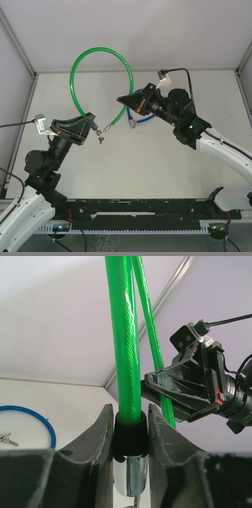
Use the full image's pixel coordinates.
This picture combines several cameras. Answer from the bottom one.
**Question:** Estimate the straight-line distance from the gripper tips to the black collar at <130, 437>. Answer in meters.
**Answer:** 0.037 meters.

